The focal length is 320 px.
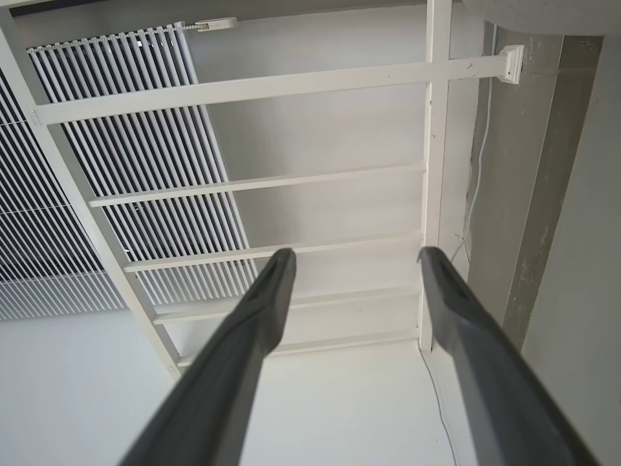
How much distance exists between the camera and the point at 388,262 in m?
1.10

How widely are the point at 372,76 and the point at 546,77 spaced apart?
0.31 m

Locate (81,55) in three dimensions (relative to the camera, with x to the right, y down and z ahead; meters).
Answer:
(-0.499, -0.388, 0.724)

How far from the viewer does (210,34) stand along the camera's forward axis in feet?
2.72

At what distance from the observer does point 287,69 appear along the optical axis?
0.85m

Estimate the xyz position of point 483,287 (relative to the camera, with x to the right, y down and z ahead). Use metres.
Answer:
(0.505, 0.161, 0.872)

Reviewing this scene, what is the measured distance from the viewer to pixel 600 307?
1.690 ft

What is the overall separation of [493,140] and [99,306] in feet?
4.67

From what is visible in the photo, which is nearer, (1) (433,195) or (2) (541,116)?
(2) (541,116)

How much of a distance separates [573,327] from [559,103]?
1.481ft

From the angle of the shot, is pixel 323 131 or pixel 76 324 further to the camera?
pixel 76 324

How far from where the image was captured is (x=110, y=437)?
1.12m

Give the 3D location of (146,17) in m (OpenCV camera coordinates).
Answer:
(-0.353, -0.465, 0.707)

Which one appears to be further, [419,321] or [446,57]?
[419,321]

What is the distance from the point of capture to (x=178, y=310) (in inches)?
43.04

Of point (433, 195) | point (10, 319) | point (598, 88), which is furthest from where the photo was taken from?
point (10, 319)

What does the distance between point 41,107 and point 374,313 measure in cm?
100.9

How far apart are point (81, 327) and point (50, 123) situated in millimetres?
868

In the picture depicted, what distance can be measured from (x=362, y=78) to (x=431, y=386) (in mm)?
937

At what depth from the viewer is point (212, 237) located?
92.7 centimetres

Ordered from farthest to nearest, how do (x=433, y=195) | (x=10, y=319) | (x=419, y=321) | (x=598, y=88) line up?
1. (x=10, y=319)
2. (x=419, y=321)
3. (x=433, y=195)
4. (x=598, y=88)

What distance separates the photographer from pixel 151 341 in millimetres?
1038

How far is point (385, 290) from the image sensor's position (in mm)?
918
